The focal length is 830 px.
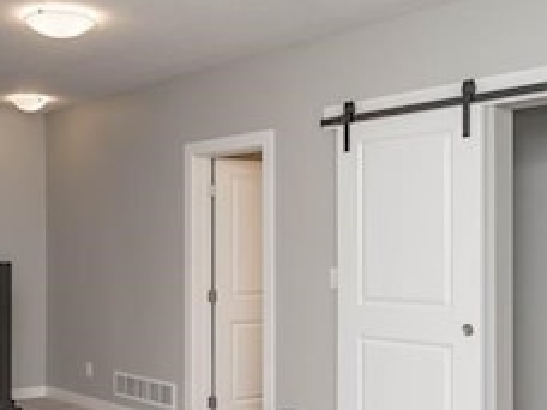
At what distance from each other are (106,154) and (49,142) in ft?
3.02

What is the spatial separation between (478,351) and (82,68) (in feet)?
10.4

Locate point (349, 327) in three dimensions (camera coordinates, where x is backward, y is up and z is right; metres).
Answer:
(-4.71, -0.70, 0.42)

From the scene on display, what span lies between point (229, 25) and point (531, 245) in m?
2.34

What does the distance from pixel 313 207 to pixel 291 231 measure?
24cm

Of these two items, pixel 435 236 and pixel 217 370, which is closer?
pixel 435 236

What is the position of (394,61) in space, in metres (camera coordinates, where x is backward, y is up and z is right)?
(-4.55, 0.77, 0.64)

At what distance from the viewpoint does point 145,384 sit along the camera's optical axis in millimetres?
6199

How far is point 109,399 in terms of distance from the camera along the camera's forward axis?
653 centimetres

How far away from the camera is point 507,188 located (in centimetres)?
430

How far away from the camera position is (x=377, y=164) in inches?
181

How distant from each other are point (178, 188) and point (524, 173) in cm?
233

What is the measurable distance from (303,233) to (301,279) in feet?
0.91

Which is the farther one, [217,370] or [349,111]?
[217,370]

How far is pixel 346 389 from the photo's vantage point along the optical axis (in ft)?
15.4

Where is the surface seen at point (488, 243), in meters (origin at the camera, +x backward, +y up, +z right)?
(-4.16, -0.19, 1.04)

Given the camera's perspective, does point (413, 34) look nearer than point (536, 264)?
Yes

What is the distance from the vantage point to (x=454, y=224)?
4.26m

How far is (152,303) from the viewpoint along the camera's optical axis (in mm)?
6178

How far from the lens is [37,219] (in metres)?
7.27

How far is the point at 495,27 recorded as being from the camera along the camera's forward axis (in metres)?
4.13
